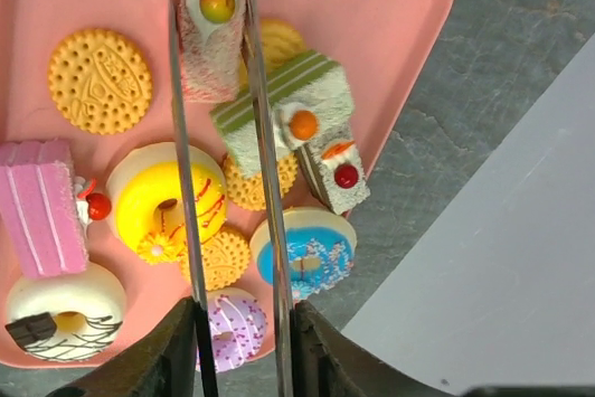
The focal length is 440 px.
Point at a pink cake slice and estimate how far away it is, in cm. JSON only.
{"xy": [30, 172], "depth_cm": 19.7}
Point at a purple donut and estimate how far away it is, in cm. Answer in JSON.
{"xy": [236, 315], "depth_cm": 29.6}
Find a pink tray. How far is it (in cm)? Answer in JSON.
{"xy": [380, 30], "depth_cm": 24.7}
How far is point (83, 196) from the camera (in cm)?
21.5
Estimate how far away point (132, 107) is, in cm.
21.5
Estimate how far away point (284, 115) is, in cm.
20.2
